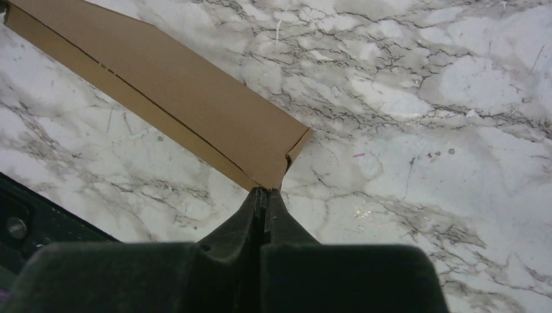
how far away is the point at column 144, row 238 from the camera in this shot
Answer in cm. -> 34
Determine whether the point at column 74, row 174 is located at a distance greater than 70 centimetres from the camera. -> nope
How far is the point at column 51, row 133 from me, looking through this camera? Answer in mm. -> 341
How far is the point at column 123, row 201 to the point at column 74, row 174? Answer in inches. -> 3
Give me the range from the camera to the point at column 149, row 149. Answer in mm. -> 319
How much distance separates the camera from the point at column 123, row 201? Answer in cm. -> 34
